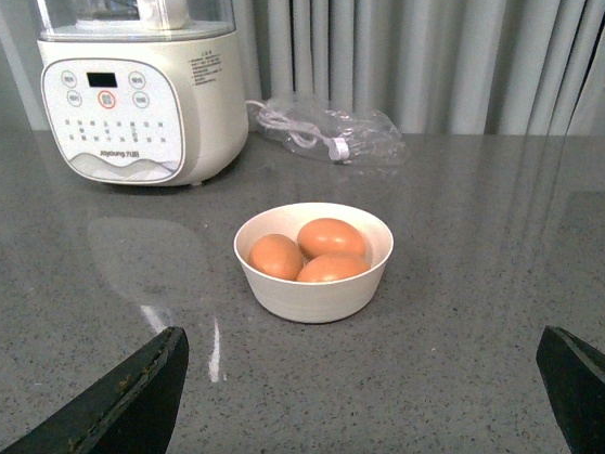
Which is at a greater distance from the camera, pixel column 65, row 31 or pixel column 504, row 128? Pixel column 504, row 128
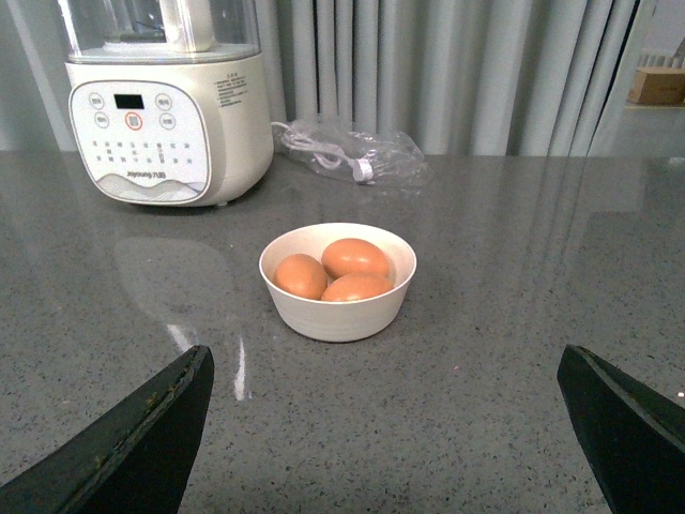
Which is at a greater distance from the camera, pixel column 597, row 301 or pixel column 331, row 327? Pixel column 597, row 301
